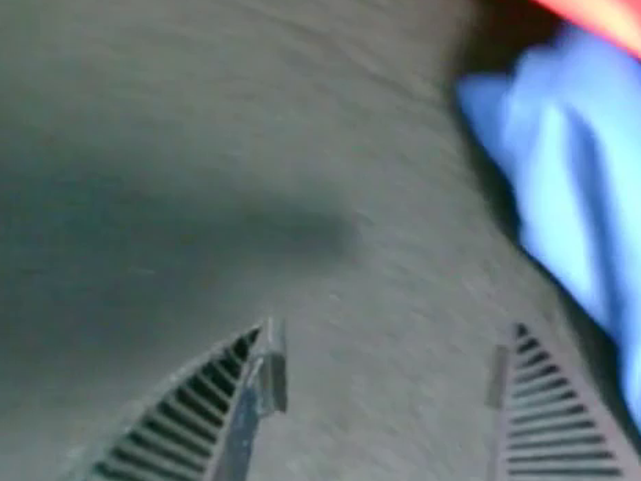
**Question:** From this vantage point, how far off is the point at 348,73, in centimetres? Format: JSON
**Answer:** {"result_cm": 22.6}

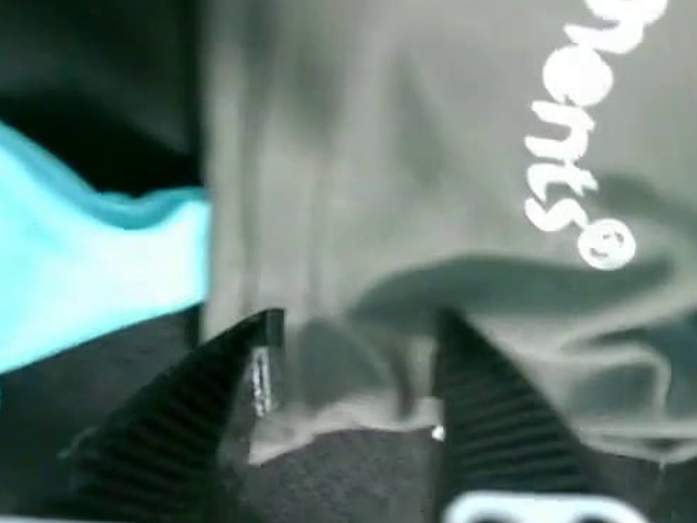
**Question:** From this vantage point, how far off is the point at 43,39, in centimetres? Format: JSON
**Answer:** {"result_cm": 14.5}

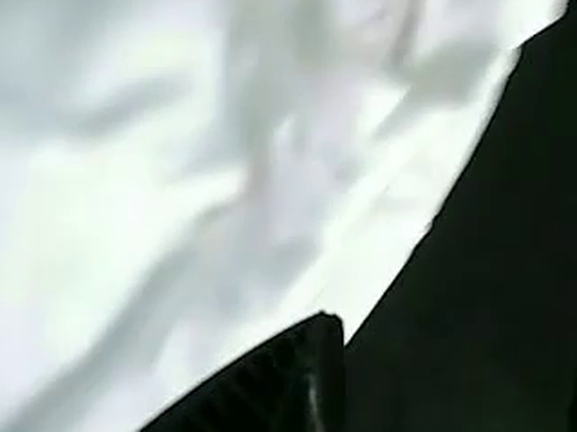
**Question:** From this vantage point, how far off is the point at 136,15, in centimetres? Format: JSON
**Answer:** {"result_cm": 22.4}

